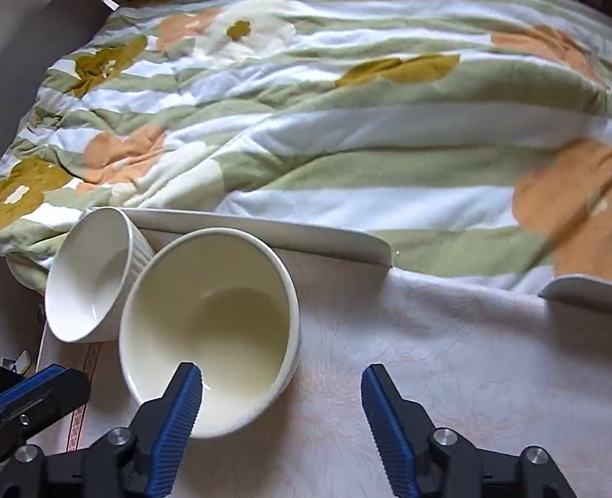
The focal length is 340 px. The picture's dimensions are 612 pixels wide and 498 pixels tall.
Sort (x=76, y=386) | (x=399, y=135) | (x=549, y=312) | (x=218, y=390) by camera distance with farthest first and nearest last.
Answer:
1. (x=399, y=135)
2. (x=218, y=390)
3. (x=549, y=312)
4. (x=76, y=386)

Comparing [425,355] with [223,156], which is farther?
[223,156]

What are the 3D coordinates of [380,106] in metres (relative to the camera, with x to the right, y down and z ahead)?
(0.105, -0.199, 0.425)

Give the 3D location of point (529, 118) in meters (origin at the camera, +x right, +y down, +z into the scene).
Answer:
(0.328, -0.198, 0.380)

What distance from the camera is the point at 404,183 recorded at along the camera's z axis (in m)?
0.425

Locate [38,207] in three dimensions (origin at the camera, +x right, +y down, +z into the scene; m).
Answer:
(-0.575, -0.108, 0.550)

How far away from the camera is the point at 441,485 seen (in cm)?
5.8

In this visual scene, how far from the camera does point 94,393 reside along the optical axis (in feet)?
0.749

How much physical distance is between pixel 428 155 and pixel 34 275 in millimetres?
739

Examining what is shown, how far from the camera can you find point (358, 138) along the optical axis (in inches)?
17.72

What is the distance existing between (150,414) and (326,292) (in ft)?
0.465

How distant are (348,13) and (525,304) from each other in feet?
2.431

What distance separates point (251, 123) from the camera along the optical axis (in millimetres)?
566

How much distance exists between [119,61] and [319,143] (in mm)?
790

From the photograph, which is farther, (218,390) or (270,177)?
(270,177)

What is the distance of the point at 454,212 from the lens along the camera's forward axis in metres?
0.398

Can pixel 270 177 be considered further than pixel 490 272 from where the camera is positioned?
Yes

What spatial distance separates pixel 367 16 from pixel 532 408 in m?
0.776

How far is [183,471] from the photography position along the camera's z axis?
183 mm

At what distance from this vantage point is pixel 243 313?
207 millimetres

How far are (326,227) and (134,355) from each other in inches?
5.48

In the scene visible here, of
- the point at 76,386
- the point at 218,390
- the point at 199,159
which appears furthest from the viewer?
the point at 199,159

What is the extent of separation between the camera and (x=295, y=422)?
181 millimetres
